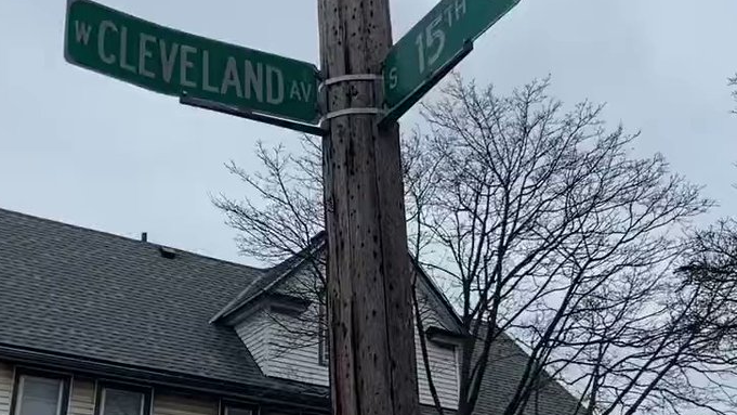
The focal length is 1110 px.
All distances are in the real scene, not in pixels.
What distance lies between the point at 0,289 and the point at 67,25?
14.2m

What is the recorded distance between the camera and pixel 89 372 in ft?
53.3

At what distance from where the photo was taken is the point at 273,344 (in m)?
18.4

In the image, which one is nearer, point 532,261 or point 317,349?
point 532,261

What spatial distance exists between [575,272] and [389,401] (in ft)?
38.5

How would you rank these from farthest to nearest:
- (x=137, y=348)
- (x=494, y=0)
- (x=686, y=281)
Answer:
(x=137, y=348) > (x=686, y=281) > (x=494, y=0)

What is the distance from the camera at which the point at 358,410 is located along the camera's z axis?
363 cm

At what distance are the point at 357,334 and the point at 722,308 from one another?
38.1 feet

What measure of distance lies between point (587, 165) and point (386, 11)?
1119 centimetres

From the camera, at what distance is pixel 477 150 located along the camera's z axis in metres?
15.3

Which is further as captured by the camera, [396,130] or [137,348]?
[137,348]

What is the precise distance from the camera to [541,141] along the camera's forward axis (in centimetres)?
1530

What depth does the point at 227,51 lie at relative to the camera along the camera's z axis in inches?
169

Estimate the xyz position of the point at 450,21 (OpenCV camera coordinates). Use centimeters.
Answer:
(29, -66, 395)

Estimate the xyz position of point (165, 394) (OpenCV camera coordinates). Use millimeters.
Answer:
(-3124, 2875, 17046)

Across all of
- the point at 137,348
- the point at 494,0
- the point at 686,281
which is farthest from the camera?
the point at 137,348

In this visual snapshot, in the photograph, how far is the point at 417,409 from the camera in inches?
146

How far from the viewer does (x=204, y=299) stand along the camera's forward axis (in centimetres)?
2031

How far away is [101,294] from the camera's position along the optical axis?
1872 cm

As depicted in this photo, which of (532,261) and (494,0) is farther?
(532,261)

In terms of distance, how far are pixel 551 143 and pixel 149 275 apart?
855 centimetres

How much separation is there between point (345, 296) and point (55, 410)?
13313mm

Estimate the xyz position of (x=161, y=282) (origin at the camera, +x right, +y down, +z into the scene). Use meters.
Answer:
(-3.77, 1.36, 20.30)
